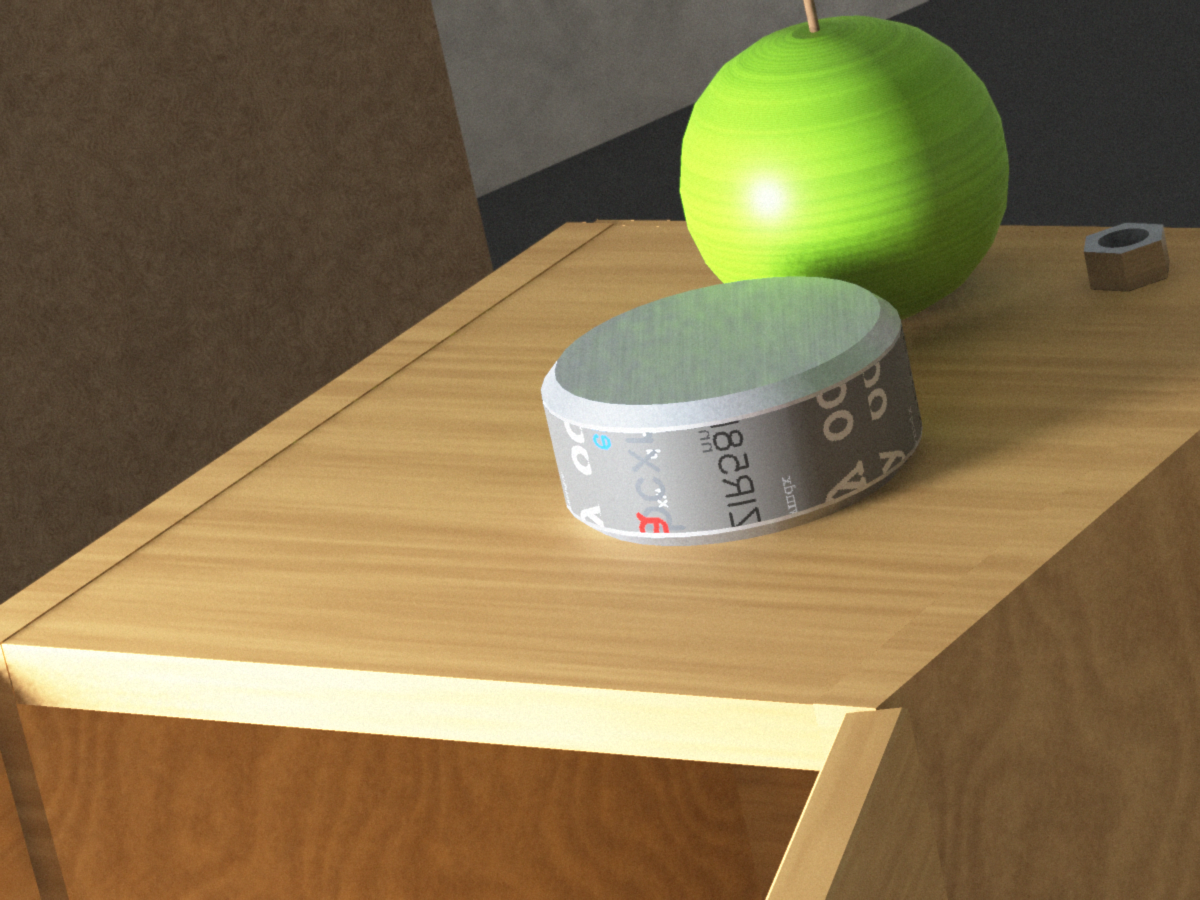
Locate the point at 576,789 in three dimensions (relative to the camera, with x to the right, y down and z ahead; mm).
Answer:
(-6, 91, 1471)

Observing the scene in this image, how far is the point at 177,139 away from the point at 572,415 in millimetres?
2689

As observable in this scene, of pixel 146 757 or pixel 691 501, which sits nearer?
pixel 691 501

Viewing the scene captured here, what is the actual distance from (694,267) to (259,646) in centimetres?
22.9

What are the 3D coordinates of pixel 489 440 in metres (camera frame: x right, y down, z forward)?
(-0.027, -0.002, 1.340)

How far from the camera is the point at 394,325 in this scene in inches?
158.51

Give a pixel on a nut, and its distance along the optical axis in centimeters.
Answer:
[1126, 257], 134.0 centimeters

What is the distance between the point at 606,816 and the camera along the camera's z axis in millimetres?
1483

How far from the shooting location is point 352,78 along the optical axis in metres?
3.965

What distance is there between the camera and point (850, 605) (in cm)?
119.5

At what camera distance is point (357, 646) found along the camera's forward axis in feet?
4.047

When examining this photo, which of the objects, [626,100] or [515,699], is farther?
[626,100]

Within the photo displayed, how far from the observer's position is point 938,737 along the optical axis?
116.0 cm

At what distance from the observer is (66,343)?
391.2 centimetres

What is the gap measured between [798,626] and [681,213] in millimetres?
4350

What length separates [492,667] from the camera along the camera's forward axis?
120.5 cm

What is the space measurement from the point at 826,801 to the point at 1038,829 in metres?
0.105

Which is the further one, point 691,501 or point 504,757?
point 504,757
